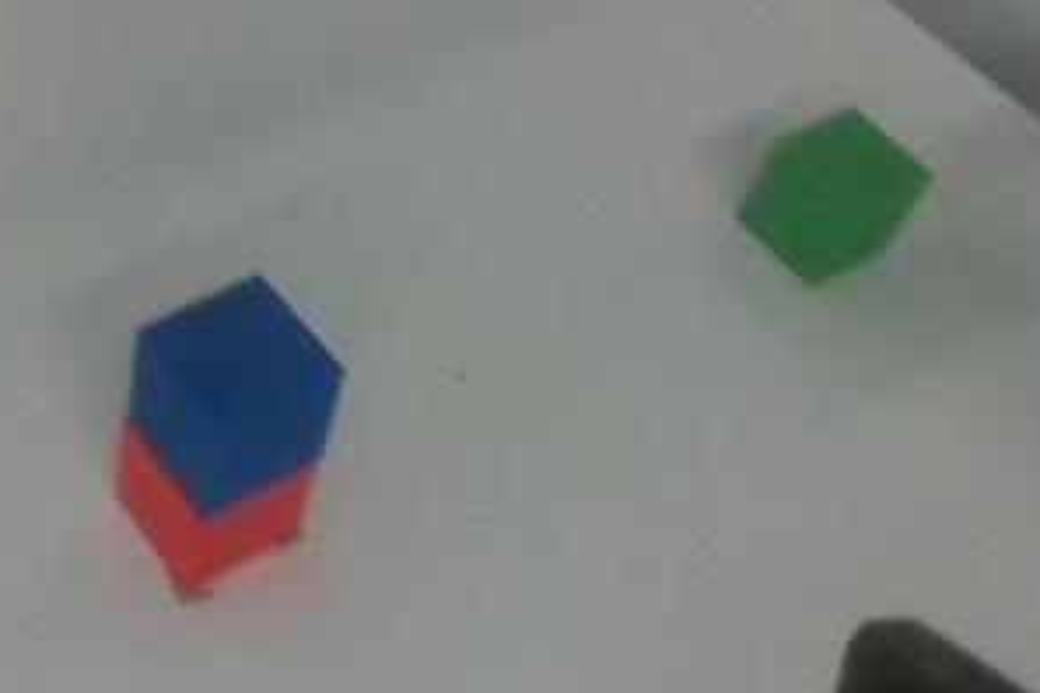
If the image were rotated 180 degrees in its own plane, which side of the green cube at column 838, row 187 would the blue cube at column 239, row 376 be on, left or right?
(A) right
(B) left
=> (A) right
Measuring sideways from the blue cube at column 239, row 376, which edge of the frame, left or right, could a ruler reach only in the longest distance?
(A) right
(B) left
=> (A) right
